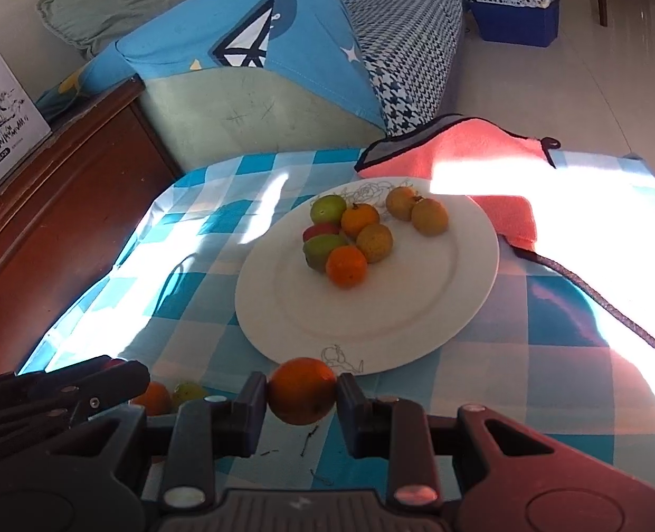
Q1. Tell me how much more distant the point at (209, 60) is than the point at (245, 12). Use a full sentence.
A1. The additional distance from the camera to the point at (209, 60), beyond the point at (245, 12), is 5.5 cm.

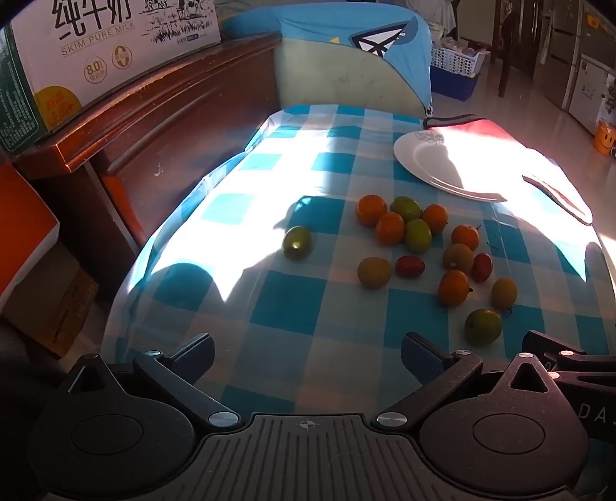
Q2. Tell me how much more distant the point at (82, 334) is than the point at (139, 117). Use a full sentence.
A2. The additional distance from the camera to the point at (82, 334), beyond the point at (139, 117), is 9.9 cm.

